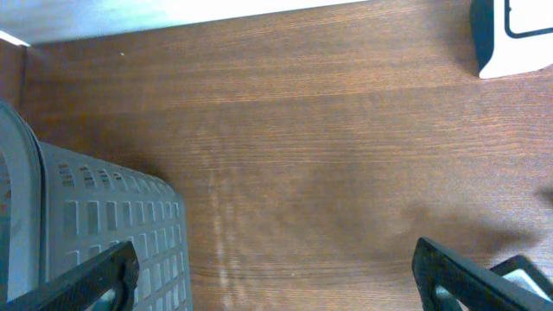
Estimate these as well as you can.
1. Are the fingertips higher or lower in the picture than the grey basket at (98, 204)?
The fingertips are lower in the picture.
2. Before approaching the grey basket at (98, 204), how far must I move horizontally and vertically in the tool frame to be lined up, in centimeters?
Move the gripper 15.6 cm to the left and 7.3 cm down.
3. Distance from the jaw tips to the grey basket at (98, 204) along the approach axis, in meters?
Approximately 0.129 m.
